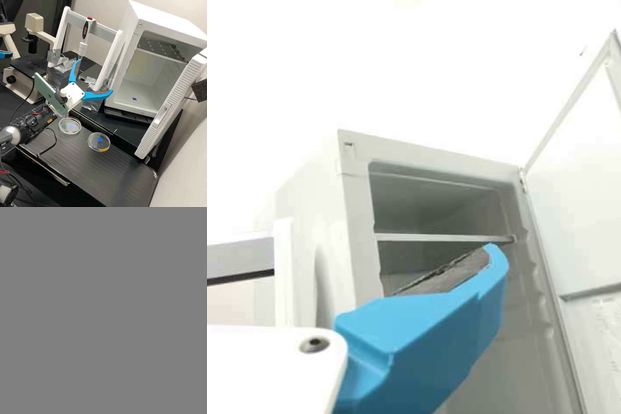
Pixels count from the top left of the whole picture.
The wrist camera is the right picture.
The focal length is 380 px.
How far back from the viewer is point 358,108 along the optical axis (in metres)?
0.963

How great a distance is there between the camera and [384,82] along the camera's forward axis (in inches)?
38.75

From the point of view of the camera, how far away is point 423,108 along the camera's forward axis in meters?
0.959

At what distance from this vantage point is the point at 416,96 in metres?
0.971

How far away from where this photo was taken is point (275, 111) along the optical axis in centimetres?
95.5
